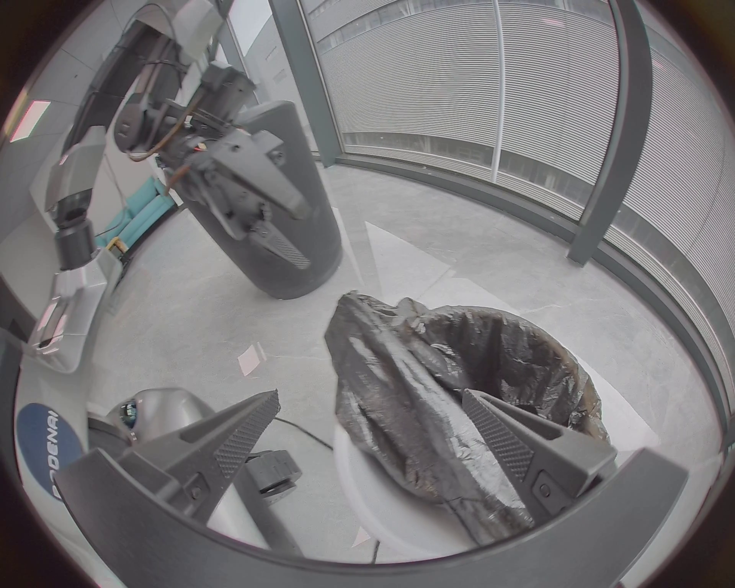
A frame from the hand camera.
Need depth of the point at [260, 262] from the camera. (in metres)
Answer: 0.463
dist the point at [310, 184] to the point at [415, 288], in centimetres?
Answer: 35.5
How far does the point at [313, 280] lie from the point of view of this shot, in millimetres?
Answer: 552
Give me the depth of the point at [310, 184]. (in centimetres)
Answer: 39.8
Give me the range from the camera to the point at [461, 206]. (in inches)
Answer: 27.2
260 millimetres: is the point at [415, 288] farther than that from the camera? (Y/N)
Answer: Y
